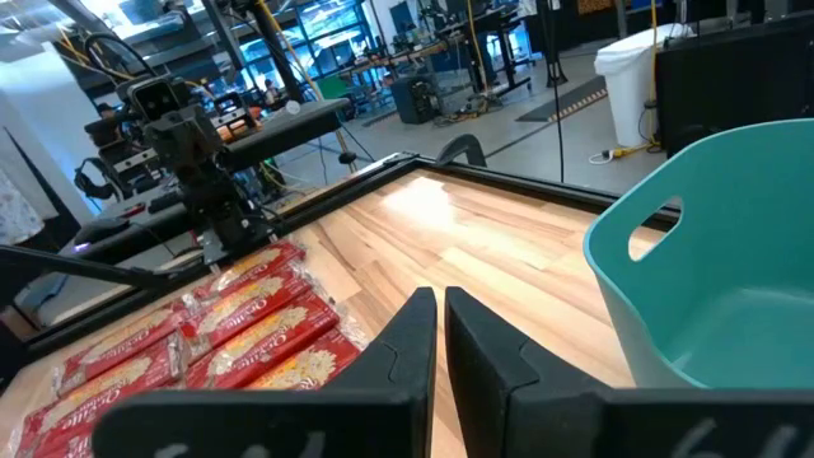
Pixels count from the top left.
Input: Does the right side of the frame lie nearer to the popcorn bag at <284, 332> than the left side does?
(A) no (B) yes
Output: (A) no
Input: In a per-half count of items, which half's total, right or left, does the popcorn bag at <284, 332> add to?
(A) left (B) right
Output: (A) left
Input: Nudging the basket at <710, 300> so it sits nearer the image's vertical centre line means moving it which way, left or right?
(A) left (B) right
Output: (A) left
